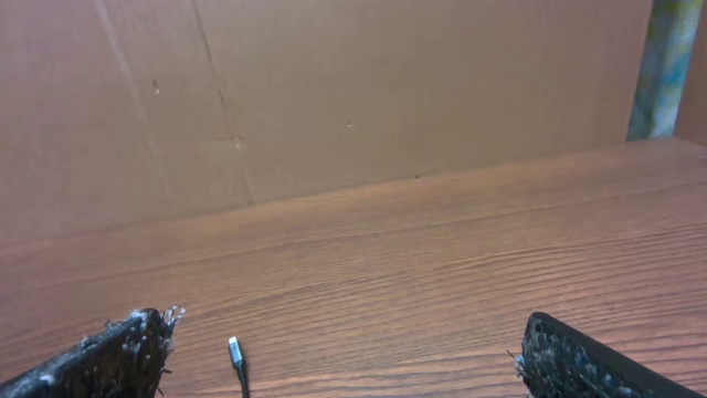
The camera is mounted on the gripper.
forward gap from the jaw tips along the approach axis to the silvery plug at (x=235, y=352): 16.4 cm
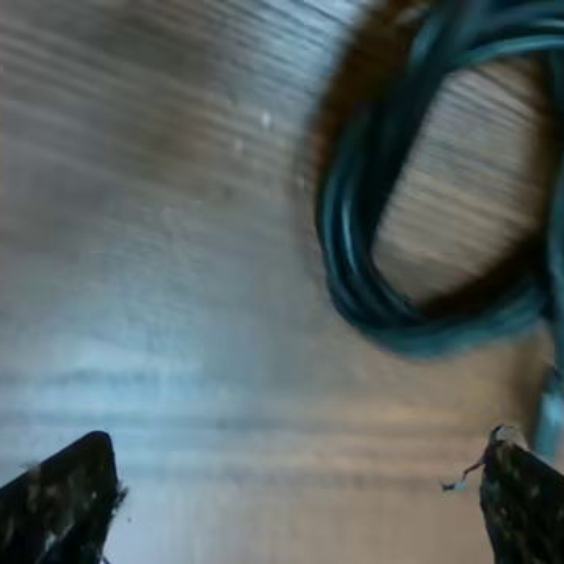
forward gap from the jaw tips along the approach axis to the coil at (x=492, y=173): 8.7 cm
